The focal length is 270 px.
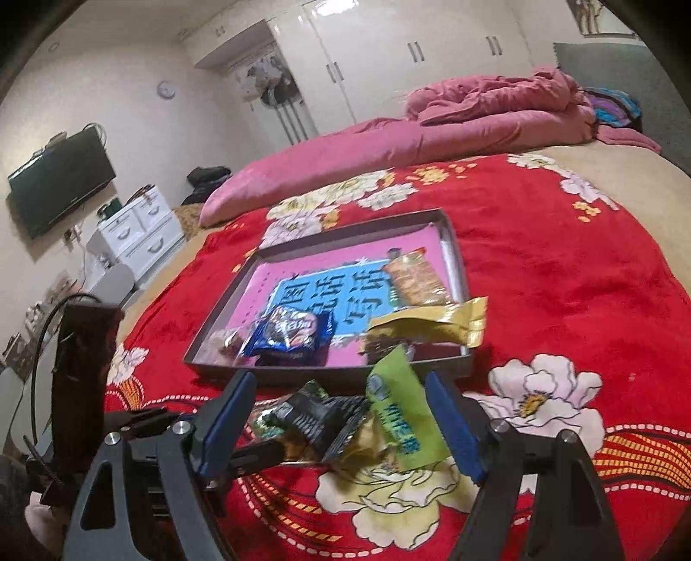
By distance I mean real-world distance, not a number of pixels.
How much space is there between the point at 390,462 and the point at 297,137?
352.0 centimetres

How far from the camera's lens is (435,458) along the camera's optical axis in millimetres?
132

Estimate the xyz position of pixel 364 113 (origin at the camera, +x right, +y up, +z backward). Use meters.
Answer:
(0.207, 1.815, -2.068)

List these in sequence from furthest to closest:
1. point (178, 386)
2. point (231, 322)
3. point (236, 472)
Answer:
point (231, 322) > point (178, 386) > point (236, 472)

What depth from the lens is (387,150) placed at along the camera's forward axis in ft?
1.944

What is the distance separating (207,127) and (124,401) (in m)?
2.921

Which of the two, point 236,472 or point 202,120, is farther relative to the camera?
point 202,120

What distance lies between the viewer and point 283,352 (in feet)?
0.741

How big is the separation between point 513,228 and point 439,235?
97mm

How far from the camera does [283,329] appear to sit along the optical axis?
9.42 inches

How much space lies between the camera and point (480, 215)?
0.302 metres

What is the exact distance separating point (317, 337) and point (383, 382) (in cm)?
9.0

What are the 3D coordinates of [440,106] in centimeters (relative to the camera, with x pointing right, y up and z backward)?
(29.1, 58.3, -59.1)

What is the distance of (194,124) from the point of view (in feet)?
6.290

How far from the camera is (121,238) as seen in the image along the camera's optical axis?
1.084 metres

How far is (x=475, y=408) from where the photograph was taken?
8.1 cm

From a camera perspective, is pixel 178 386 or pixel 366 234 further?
pixel 366 234
